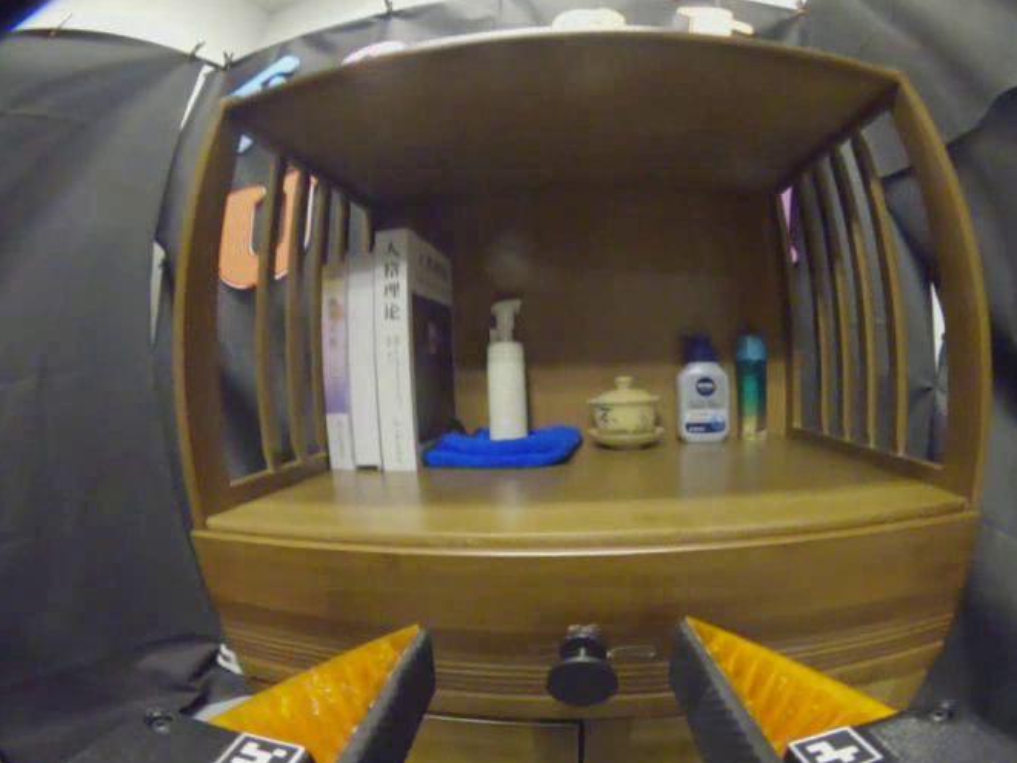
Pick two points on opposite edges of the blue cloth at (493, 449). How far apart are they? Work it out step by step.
Actual size ≈ 15.4 cm
Opposite edges: (426, 453), (580, 444)
Size in the image = sqrt((580 - 426)^2 + (453 - 444)^2) = 154 px
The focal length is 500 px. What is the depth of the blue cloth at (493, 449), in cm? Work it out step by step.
Depth = focal length * actual size / size in the image = 500 * 15.4 / 154 = 50.0 cm
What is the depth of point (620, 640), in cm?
26.5
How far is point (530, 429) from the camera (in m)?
0.615
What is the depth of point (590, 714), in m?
0.270
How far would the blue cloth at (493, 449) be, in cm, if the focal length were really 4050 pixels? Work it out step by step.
Depth = focal length * actual size / size in the image = 4050 * 15.4 / 154 = 405.0 cm
